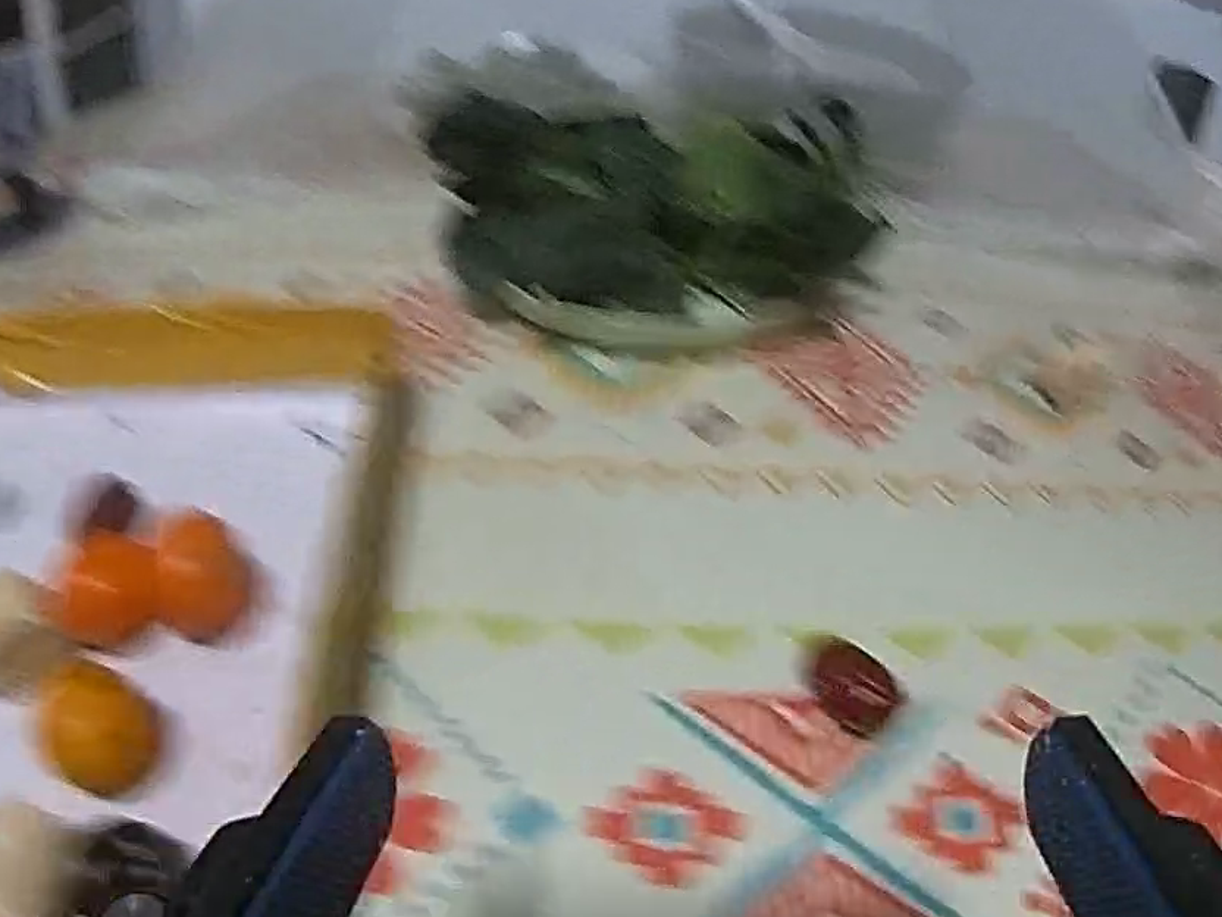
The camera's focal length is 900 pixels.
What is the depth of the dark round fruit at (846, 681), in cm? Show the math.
Real size ≈ 2.9 cm
Edges: (812, 647), (887, 722)
Apparent size = sqrt((887 - 812)^2 + (722 - 647)^2) = 106 px
Depth = focal length * real size / apparent size = 900 * 2.9 / 106 = 24.6 cm
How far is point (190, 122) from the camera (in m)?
0.431
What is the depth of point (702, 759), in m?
0.229
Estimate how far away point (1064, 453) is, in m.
0.348
